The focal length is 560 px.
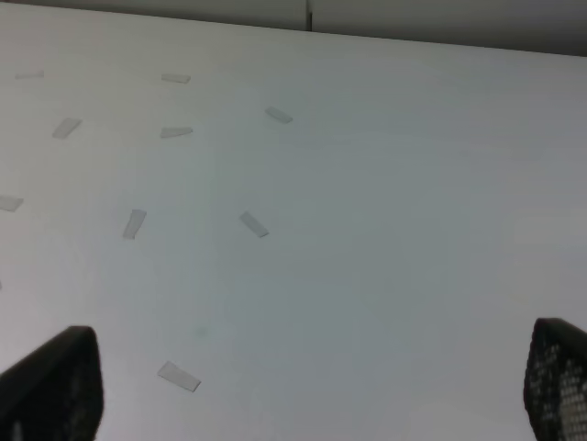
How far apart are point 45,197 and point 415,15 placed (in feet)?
1.481

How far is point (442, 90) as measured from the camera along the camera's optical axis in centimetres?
60.5

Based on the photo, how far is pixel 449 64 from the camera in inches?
24.97

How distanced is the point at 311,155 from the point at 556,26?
0.339 meters

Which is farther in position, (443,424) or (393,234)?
(393,234)

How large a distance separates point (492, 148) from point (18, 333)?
0.443 metres

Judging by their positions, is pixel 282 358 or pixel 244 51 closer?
pixel 282 358

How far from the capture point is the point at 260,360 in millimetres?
403

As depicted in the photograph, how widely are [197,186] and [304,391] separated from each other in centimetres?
21.8

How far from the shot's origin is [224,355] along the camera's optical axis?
406 mm

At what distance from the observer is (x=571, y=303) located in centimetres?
43.3

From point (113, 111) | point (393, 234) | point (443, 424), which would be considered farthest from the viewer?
point (113, 111)

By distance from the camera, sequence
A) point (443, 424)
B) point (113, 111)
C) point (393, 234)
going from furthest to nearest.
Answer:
point (113, 111) > point (393, 234) > point (443, 424)

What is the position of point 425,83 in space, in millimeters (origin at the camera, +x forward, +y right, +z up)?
(613, 141, 151)

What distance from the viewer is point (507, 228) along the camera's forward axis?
482mm

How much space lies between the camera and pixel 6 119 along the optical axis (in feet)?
1.885

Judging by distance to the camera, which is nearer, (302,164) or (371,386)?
(371,386)

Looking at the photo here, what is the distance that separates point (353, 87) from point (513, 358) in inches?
13.04

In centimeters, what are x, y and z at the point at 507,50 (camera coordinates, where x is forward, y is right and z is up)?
(65.1, 24.5, 19.6)

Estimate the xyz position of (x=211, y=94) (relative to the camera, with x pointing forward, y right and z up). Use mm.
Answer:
(602, -90, 136)

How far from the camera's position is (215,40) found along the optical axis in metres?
0.666

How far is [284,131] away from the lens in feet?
1.846

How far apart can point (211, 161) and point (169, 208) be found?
0.222ft
